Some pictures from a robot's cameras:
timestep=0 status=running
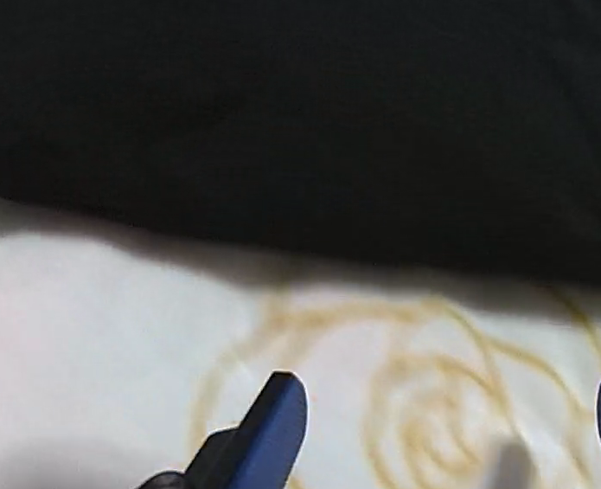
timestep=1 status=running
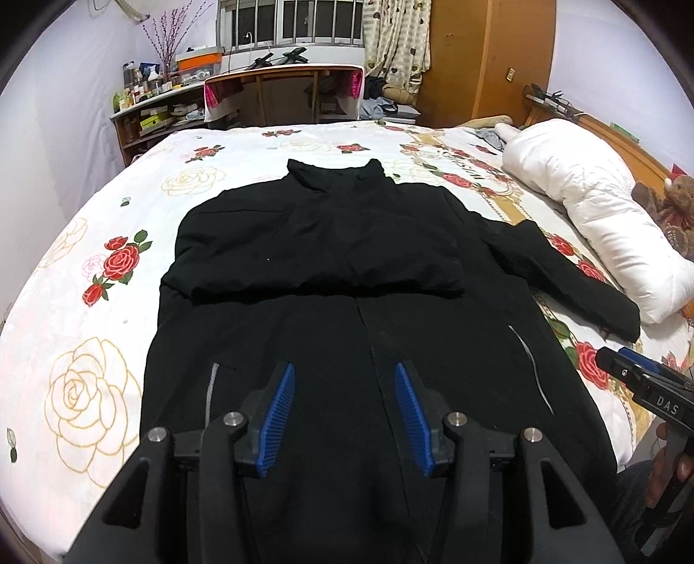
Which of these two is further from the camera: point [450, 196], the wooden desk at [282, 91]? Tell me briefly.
The wooden desk at [282, 91] is deeper.
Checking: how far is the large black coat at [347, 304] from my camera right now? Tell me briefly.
Estimated at 29.6 centimetres.
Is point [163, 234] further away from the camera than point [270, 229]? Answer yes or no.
Yes.
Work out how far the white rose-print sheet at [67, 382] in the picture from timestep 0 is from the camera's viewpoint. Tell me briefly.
About 13.5 centimetres.
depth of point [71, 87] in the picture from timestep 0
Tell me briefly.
I'd estimate 13.2 centimetres.
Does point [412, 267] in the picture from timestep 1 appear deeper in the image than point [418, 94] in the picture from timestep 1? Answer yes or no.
No.
